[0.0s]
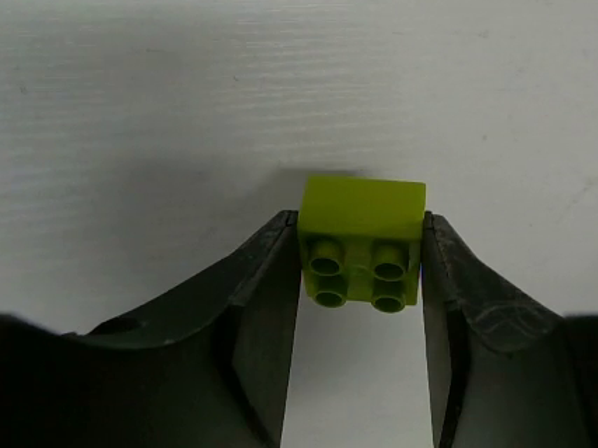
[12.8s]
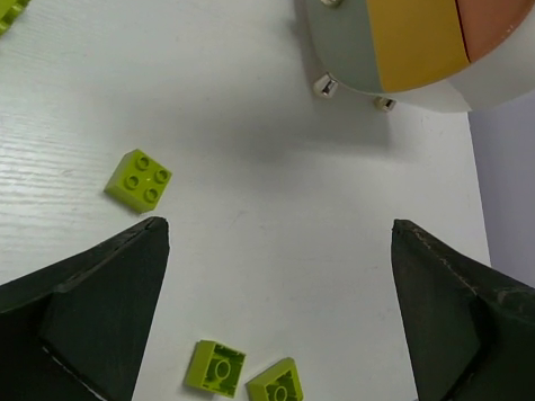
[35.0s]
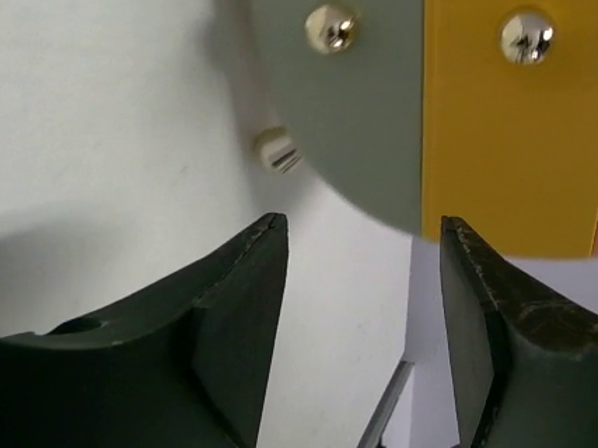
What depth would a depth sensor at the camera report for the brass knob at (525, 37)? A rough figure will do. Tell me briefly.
About 8 inches.

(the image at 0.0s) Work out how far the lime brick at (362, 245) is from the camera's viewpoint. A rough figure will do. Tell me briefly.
Looks like 5 inches.

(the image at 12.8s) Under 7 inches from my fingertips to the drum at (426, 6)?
No

